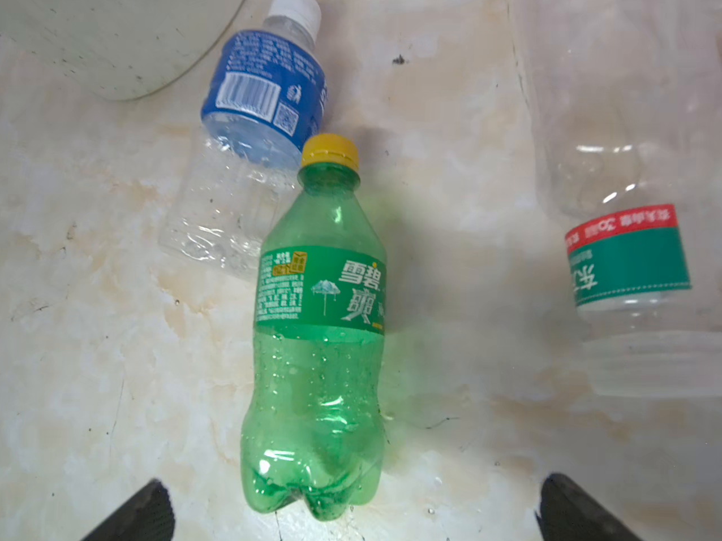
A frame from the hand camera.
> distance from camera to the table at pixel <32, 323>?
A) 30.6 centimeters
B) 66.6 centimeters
A
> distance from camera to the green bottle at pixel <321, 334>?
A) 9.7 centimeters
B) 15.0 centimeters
B
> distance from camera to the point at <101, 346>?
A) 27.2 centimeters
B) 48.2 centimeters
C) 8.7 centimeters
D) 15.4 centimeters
A
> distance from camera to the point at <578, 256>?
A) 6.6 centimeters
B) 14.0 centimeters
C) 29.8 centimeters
B
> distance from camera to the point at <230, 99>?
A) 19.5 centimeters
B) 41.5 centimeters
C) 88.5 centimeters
A
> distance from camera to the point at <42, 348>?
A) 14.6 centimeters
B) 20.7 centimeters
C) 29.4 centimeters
C
